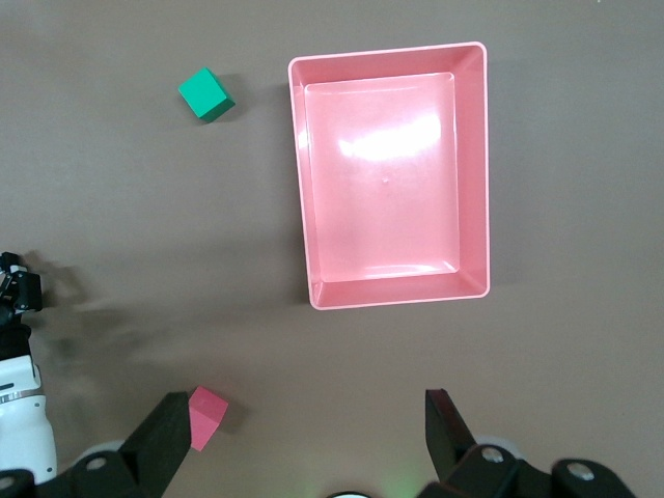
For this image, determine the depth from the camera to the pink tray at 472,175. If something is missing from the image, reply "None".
21.6 in
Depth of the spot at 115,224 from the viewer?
24.4 in
